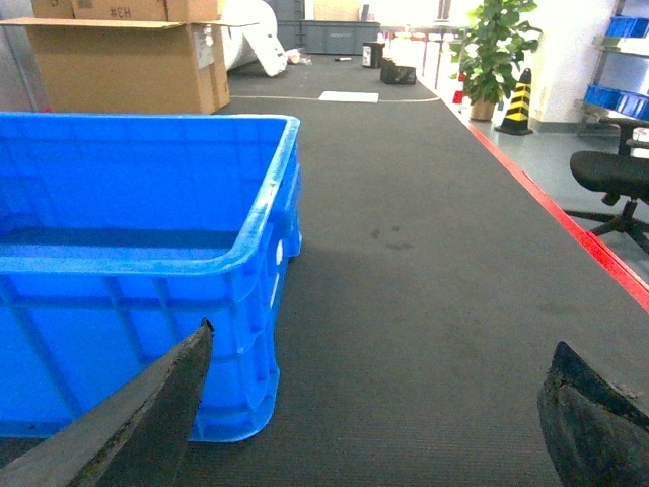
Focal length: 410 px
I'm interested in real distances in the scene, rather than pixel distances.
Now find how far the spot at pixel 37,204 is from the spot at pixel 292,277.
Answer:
It comes to 36.8 cm.
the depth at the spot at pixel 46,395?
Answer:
The depth is 28.4 cm.
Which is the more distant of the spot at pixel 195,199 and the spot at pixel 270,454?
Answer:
The spot at pixel 195,199 lies farther out.
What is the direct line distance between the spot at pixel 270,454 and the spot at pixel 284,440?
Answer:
The distance is about 1.4 cm.
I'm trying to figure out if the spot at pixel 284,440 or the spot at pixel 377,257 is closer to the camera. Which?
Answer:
I'd say the spot at pixel 284,440.
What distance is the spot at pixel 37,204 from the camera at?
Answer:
54.6 cm.
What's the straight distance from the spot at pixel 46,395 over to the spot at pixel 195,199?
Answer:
Looks like 30.1 cm.
